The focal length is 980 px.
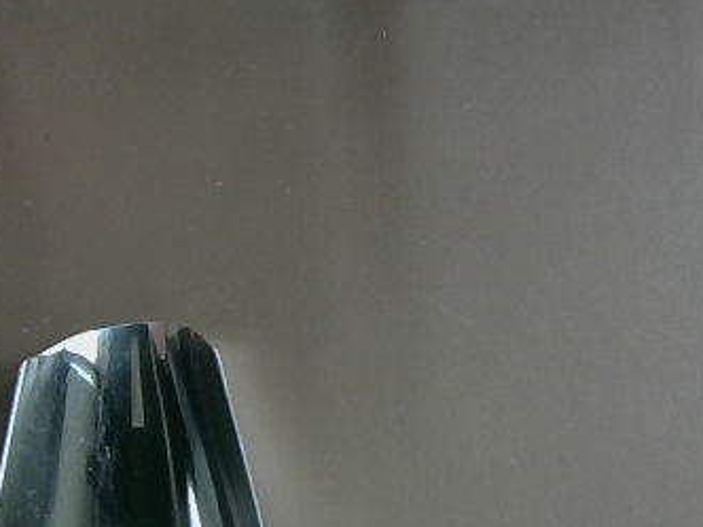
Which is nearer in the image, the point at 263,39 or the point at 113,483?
the point at 113,483

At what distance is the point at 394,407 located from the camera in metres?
0.353

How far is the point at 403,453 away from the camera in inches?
13.83

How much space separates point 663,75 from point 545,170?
56 millimetres

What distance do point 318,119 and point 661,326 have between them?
0.480 feet

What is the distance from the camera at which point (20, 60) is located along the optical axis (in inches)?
14.77

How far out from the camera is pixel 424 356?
35.4 centimetres

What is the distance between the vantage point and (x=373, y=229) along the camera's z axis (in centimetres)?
35.9

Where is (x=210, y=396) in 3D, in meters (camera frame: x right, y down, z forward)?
(-0.048, 0.046, 0.338)

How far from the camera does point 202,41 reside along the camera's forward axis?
37.0 centimetres

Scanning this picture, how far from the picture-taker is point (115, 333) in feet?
1.171

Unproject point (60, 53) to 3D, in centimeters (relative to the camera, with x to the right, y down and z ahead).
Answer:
(-10.8, -7.8, 37.4)

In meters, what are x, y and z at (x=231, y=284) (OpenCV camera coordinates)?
(-0.044, 0.008, 0.361)

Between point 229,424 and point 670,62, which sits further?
point 670,62

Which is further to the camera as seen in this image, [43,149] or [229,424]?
[43,149]

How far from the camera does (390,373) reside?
0.354 m

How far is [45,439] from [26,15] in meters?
0.158

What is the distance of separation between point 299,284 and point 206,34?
0.100 meters

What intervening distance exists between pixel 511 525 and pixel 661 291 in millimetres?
101

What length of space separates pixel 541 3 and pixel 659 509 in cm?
18.9

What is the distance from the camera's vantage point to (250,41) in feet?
1.209
